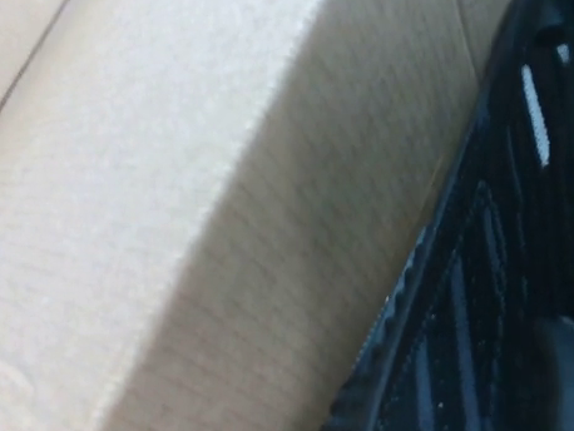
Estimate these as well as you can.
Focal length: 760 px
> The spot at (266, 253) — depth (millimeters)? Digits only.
151
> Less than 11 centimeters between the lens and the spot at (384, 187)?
no
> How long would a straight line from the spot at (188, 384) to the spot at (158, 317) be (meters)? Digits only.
0.018
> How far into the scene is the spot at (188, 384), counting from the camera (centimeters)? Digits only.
14.1
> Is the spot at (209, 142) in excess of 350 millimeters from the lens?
no
